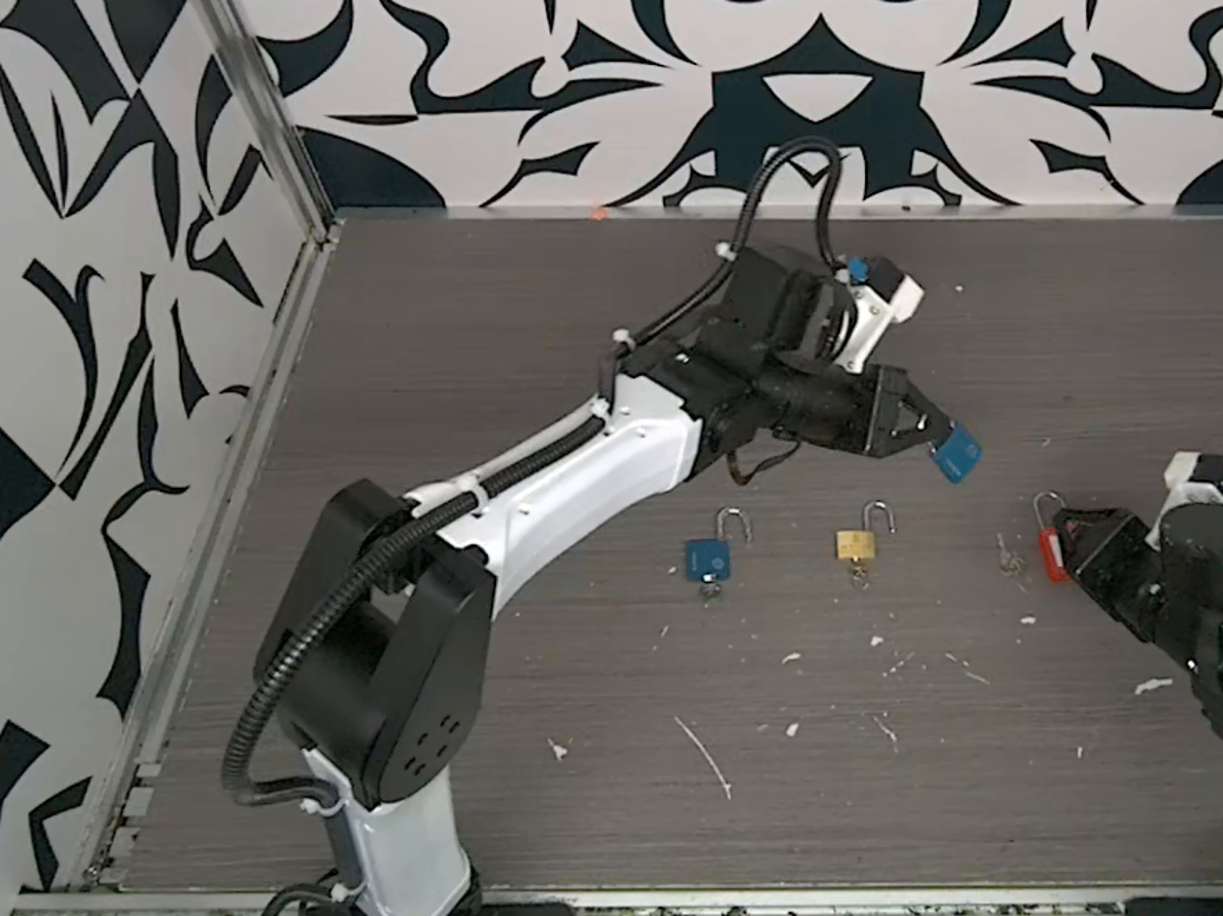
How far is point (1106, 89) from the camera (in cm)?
116.5
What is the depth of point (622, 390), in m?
0.624
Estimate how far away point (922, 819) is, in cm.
82.7
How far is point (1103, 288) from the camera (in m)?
1.218
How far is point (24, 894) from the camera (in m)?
0.787
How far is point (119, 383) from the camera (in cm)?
91.5
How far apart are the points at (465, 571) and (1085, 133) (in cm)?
96.2
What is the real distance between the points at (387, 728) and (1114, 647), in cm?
65.7
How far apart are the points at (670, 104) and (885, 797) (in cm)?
73.7
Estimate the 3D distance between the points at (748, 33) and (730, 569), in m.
0.552
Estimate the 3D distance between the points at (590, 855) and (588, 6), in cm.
79.0
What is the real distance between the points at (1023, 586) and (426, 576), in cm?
62.6
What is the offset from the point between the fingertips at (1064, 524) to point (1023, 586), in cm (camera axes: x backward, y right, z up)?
-6.3, -1.9, -6.8
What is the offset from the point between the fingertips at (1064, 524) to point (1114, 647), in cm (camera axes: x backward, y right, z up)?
-3.0, 5.2, -11.3
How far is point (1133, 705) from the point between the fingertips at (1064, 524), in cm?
16.3
